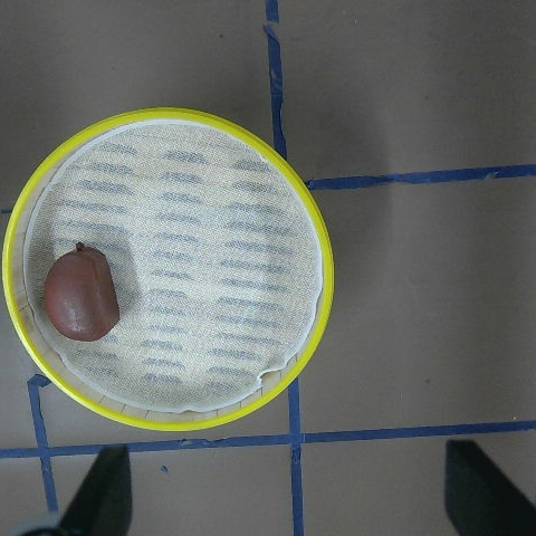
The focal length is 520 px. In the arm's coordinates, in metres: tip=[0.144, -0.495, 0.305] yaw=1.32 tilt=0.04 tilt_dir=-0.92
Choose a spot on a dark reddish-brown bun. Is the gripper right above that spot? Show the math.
Dark reddish-brown bun: pixel (82, 295)
Going straight down, the gripper lands at: (269, 305)
Offset right in the picture ≈ -0.126 m
Offset up in the picture ≈ 0.016 m
Picture right, in the arm's axes = (cos(yaw), sin(yaw)) = (cos(1.32), sin(1.32)) = (0.248, 0.969)
Picture up, in the arm's axes = (-sin(yaw), cos(yaw)) = (-0.969, 0.248)
Move = offset right × picture right + offset up × picture up = -0.126 × (0.248, 0.969) + 0.016 × (-0.969, 0.248) = (-0.047, -0.118) m
New position = tip + move = (0.144, -0.495) + (-0.047, -0.118) = (0.097, -0.613) m
Length of the move = √((-0.047)² + (-0.118)²) = 0.127 m
Lined up (within 0.02 m)? 0.127 ≥ 0.02, so no
